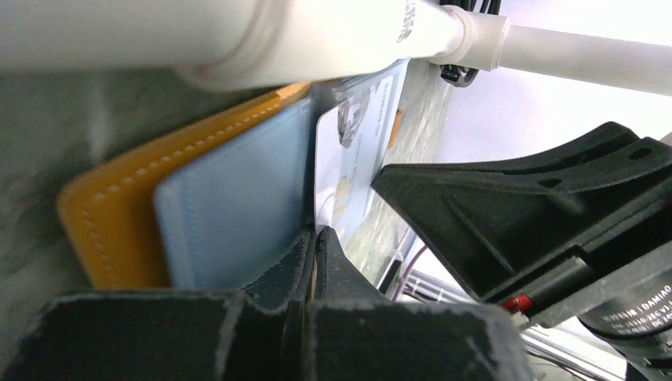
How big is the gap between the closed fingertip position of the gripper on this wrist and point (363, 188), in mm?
40

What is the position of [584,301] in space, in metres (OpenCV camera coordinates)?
(0.108, 0.047, 0.146)

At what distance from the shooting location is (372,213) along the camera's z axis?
272mm

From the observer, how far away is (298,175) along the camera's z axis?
0.380ft

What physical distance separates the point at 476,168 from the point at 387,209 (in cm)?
14.6

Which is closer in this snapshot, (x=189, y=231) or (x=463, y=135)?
(x=189, y=231)

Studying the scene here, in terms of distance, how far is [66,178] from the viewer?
0.199 feet

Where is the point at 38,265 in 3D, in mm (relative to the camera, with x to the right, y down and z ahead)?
(-54, 13, 61)

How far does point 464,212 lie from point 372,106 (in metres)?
0.073

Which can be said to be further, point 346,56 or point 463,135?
point 463,135

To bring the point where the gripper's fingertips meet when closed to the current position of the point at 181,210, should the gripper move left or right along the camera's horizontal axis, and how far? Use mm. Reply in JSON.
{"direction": "left", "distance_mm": 27}

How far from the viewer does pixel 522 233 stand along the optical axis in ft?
0.530

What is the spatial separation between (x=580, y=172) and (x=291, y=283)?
0.136 m

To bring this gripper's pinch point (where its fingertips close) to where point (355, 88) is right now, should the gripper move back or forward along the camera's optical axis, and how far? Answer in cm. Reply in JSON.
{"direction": "back", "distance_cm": 2.9}

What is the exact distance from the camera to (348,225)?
0.579 feet

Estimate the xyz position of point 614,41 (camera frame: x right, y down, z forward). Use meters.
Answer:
(0.160, -0.086, 0.194)

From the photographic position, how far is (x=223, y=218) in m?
0.087

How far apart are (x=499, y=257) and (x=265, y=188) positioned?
4.82 inches

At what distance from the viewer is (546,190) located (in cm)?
14.7

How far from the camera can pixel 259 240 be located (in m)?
0.108

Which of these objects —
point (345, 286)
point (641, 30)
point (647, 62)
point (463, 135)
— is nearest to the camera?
point (345, 286)

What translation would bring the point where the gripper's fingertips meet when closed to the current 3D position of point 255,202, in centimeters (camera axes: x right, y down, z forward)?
(-1.7, -1.5, -5.1)

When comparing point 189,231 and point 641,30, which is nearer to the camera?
point 189,231

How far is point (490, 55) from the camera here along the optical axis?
0.214 metres

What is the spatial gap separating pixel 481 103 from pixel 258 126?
1.516 feet

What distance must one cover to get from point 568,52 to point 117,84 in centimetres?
23.4

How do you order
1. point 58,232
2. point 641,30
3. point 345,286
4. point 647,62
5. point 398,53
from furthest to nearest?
point 641,30 > point 647,62 > point 398,53 > point 345,286 > point 58,232
